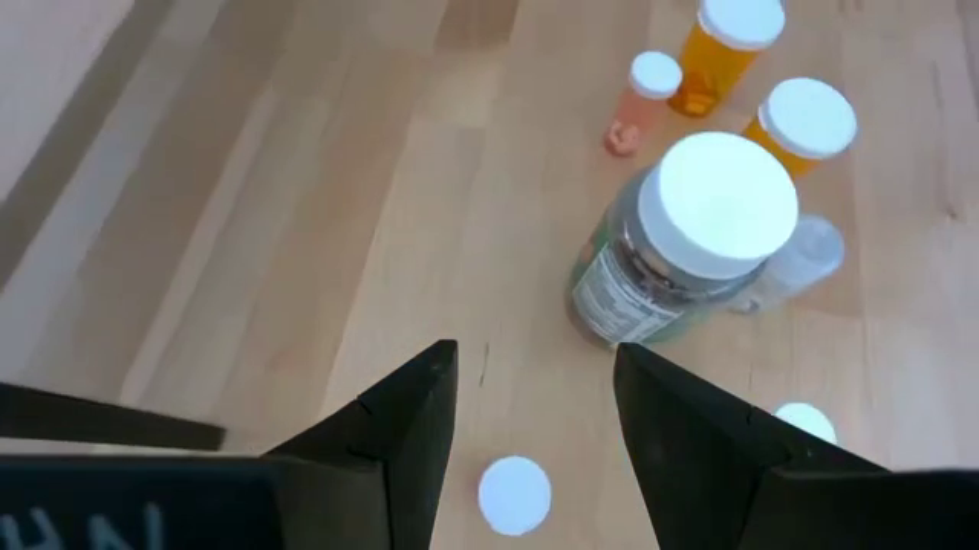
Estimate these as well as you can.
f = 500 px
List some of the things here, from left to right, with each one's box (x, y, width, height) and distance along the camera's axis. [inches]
white round cap: [479, 455, 72, 81], 6.9 in
jar with white lid: [568, 131, 230, 214], 6.3 in
orange pill bottle: [604, 52, 78, 104], 9.8 in
white round cap: [630, 52, 52, 47], 9.8 in
white round cap: [638, 131, 160, 149], 6.4 in
orange pill bottle: [668, 0, 117, 118], 10.3 in
clear plastic bottle: [728, 214, 116, 99], 8.8 in
white round cap: [759, 78, 99, 82], 9.7 in

